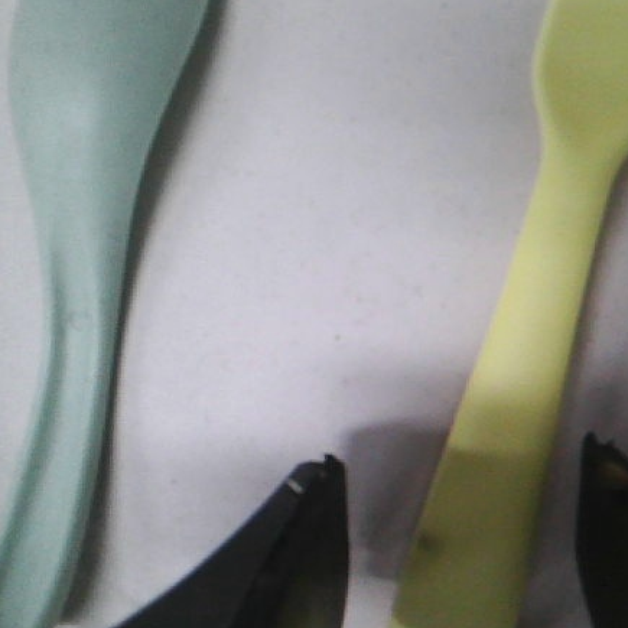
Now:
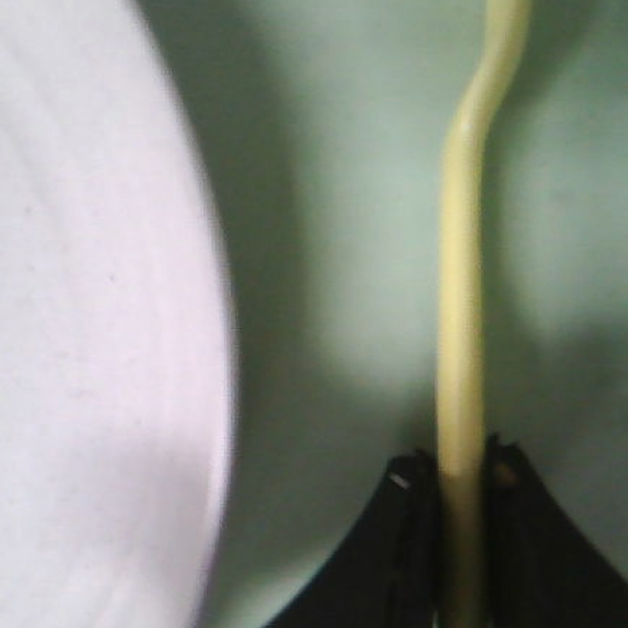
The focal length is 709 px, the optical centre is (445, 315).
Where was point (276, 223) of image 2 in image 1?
out of view
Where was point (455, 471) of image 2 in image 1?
moved
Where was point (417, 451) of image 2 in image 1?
on the gripper
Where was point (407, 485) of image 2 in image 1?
on the gripper
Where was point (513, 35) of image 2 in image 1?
out of view
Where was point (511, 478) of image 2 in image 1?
on the gripper
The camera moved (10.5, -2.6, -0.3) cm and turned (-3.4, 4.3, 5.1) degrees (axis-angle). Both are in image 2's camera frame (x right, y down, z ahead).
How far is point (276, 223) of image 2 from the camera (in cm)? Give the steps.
In image 1: out of view, so can't triangulate
Depth ≈ 12.2 cm
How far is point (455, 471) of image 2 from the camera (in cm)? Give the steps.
In image 1: it moved, so can't triangulate
Depth ≈ 10.6 cm
